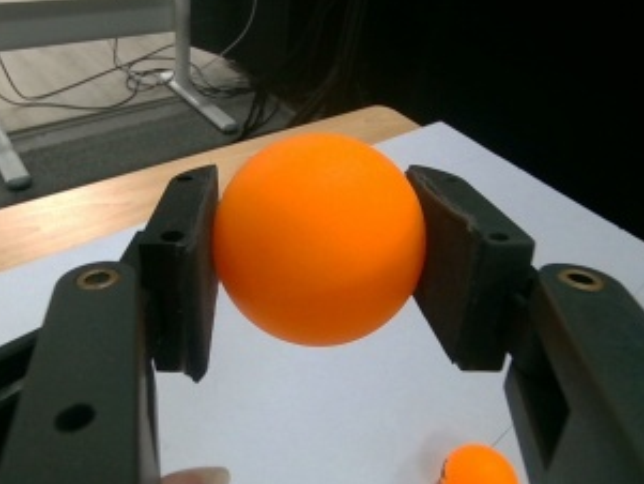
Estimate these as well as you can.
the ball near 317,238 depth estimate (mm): 91
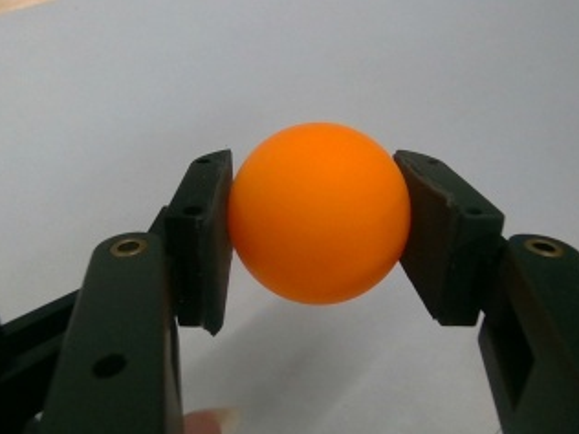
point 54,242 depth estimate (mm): 153
